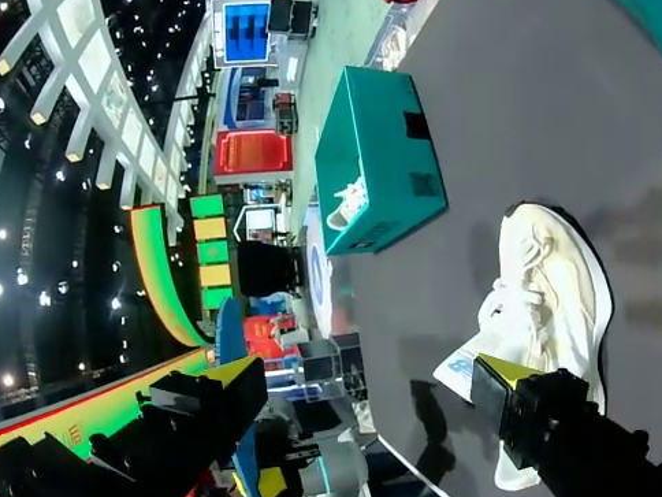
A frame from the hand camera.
farther from camera: the spot at (337, 37) or the spot at (486, 233)?
the spot at (337, 37)

Length of the straight line joining the spot at (532, 308) and the spot at (337, 37)? (Unit: m) No need to be exact.
4.4m

Who's closer to the camera, the spot at (365, 227) or the spot at (532, 308)?
the spot at (532, 308)

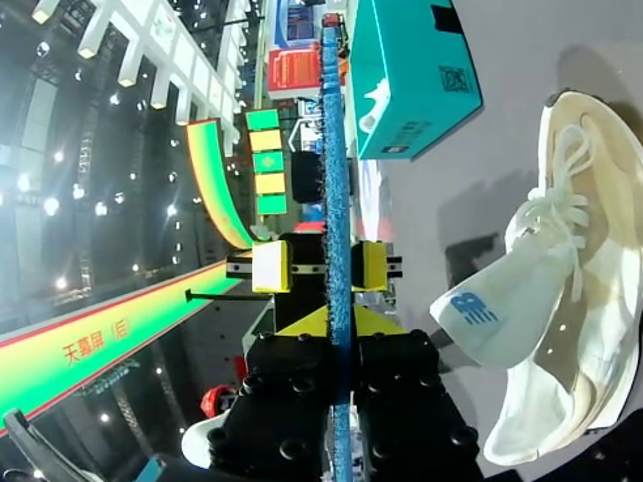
farther from camera: the spot at (150, 188) or the spot at (490, 392)?
the spot at (150, 188)

Length of the straight line joining the spot at (150, 173) and the spot at (150, 188)? (Unit: m) No need to be exact.
0.4m

Who's closer to the camera, the spot at (366, 120) or the spot at (150, 173)?
the spot at (366, 120)

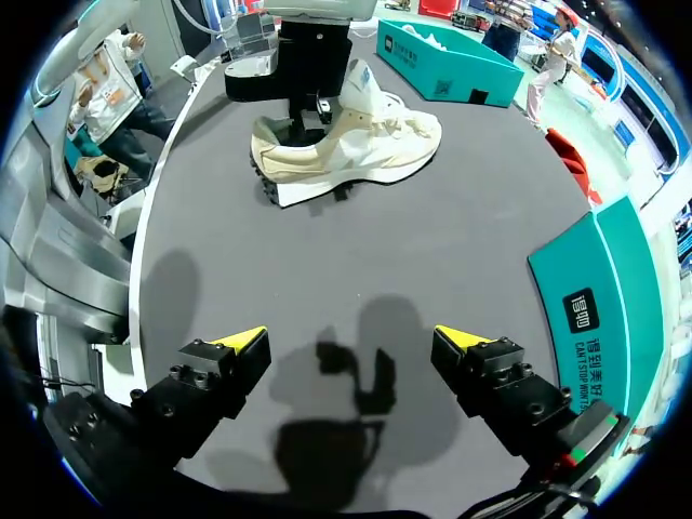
farther from camera: the spot at (537, 168) or the spot at (383, 415)?
the spot at (537, 168)

Length of the straight line joining the spot at (210, 223) and the spot at (325, 169)? (Unit: m) No need to be exact.
0.2m

Who's closer to the camera, the spot at (204, 177) or the spot at (344, 306)?
the spot at (344, 306)

